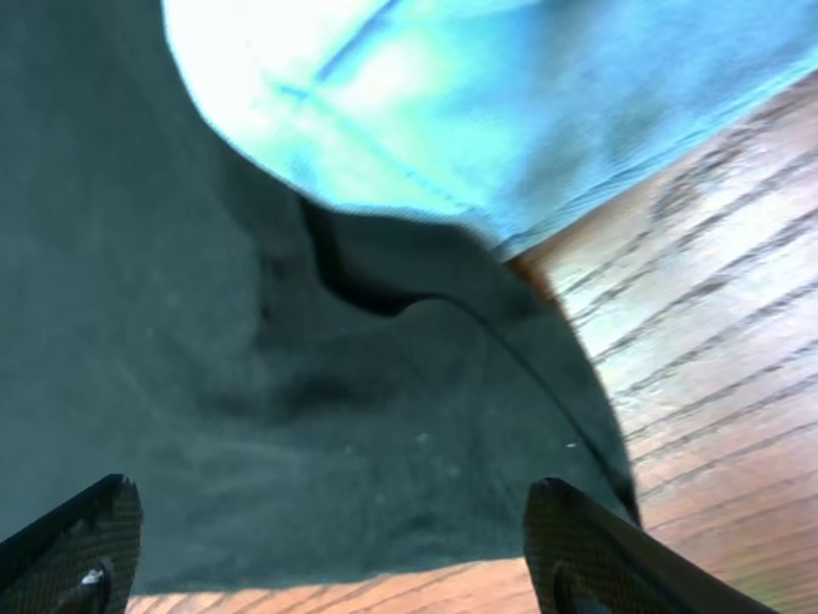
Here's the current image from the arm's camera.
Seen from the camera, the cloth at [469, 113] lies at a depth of 9.0 cm.
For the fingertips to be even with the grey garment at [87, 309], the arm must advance 6.5 cm.
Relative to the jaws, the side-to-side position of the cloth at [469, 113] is 2.3 cm right.
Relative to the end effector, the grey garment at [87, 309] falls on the left.
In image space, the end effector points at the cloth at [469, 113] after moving up.
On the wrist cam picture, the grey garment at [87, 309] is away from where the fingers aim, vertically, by 0.7 cm up.
